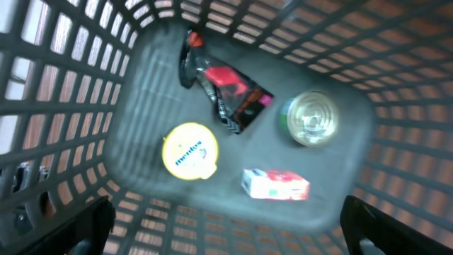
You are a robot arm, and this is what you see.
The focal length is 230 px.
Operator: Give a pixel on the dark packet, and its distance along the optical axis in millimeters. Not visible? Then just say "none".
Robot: 226,88, 289 mm
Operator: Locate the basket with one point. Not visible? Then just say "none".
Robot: 396,64
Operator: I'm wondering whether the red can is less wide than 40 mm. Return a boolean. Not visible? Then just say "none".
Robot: none
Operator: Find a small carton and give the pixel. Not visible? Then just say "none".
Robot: 276,184
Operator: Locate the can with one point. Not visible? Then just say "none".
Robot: 311,118
